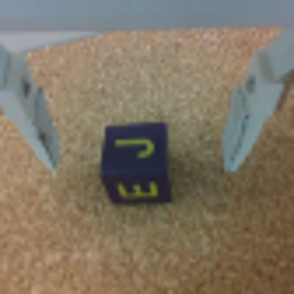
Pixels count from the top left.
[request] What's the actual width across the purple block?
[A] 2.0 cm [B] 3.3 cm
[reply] [B]
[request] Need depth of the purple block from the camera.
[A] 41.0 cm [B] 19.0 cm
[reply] [B]
